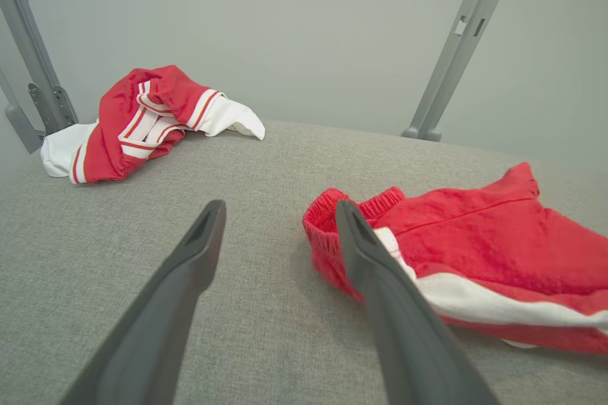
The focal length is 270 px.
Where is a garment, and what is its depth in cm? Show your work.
Pixel: (156, 104)
Edges: (41, 148), (225, 96)
Span in the image = sqrt((225 - 41)**2 + (148 - 96)**2) = 191 px
Real span ~ 21.3 cm
Depth = focal length * real span / span in the image = 270 * 21.3 / 191 = 30.1 cm
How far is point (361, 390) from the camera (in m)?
0.17
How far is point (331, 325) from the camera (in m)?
0.19
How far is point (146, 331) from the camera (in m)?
0.06
